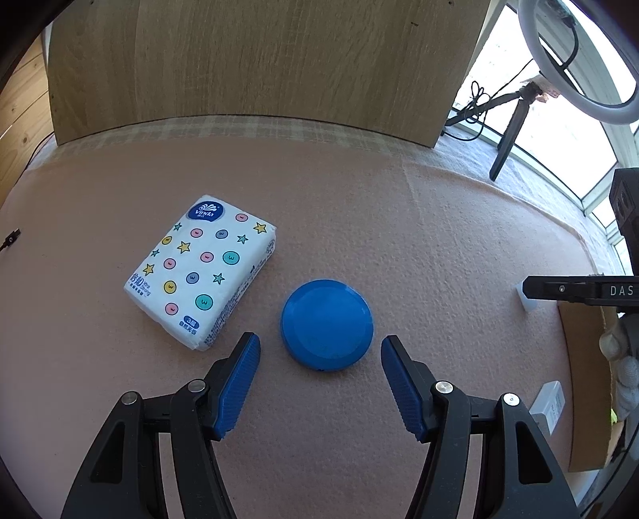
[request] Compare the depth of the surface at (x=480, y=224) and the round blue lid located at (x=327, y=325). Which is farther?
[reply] surface at (x=480, y=224)
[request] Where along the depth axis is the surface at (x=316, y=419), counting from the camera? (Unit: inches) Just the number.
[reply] 4.4
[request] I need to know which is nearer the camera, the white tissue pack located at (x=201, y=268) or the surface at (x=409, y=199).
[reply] white tissue pack located at (x=201, y=268)
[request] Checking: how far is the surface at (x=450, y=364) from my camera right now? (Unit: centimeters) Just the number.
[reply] 14.2
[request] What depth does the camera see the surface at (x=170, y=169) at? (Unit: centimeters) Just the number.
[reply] 16.9
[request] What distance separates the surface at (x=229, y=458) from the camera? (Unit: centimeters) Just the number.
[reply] 9.3
